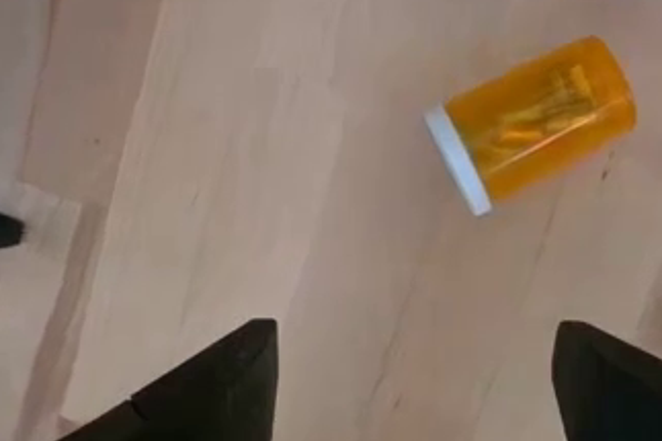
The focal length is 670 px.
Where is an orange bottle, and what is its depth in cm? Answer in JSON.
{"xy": [535, 124], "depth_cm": 23.6}
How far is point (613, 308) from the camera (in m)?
0.275
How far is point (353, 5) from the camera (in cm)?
27.4
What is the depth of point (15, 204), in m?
0.310
